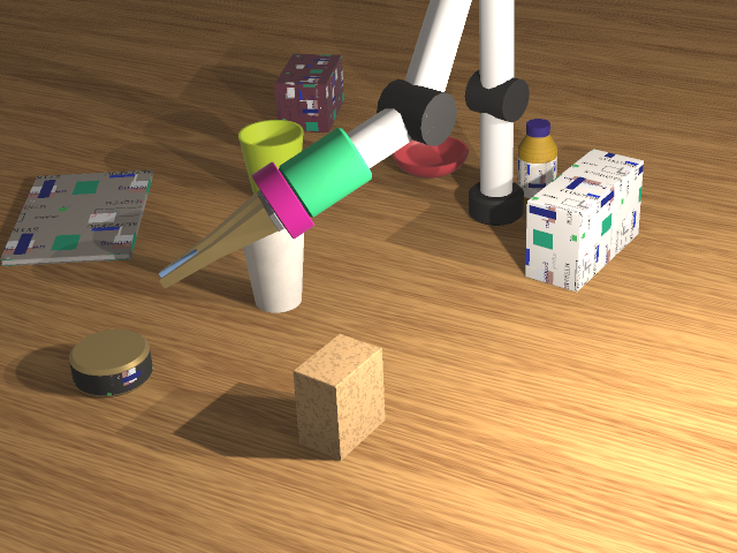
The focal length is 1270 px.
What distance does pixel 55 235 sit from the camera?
1.618 meters

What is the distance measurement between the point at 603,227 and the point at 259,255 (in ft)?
1.315

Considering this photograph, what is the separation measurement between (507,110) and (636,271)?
24.5 cm

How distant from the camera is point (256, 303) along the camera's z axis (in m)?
1.464

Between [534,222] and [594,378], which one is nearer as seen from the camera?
[594,378]

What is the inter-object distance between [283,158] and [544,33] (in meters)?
0.736

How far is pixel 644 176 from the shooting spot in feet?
5.605

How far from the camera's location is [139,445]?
125.1 cm

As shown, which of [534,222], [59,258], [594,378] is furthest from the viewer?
[59,258]

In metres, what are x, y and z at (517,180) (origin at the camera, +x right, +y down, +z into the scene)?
(0.193, -0.124, 1.647)

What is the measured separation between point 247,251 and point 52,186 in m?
0.453

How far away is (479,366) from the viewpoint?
134.2cm

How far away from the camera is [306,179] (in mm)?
1212

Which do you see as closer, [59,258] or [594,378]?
[594,378]

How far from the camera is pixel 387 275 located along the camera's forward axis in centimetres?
151.3

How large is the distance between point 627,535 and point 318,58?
103.7cm

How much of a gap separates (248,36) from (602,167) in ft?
3.088

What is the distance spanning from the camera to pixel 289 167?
122.0 cm

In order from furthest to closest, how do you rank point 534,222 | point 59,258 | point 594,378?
point 59,258
point 534,222
point 594,378

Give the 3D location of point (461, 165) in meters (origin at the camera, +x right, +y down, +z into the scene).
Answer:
(0.125, -0.150, 1.721)

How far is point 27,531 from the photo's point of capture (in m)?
1.148

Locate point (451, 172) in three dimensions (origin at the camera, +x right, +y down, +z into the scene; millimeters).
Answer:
(113, -141, 1718)
